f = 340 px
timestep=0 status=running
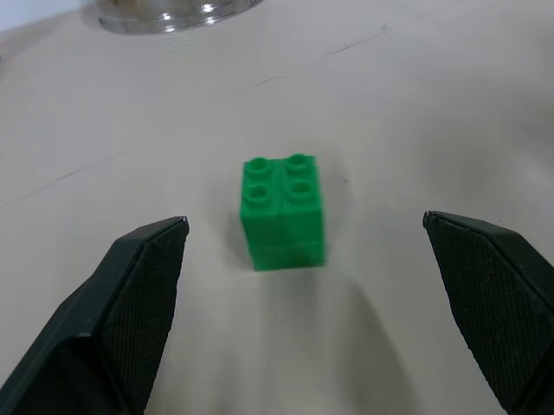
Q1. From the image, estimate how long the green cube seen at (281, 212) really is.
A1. 1.8 inches

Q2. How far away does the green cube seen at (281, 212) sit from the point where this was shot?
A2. 4.9 inches

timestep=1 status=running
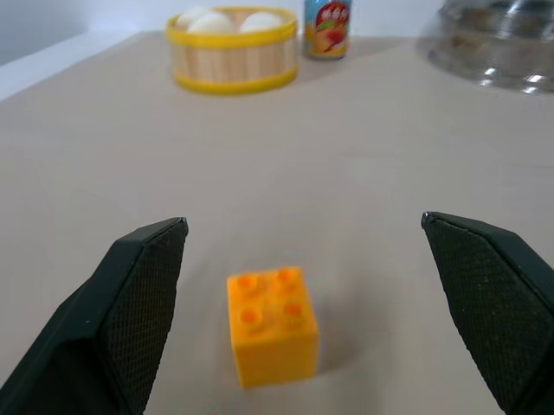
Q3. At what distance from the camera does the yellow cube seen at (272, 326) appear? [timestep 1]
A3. 5.0 inches

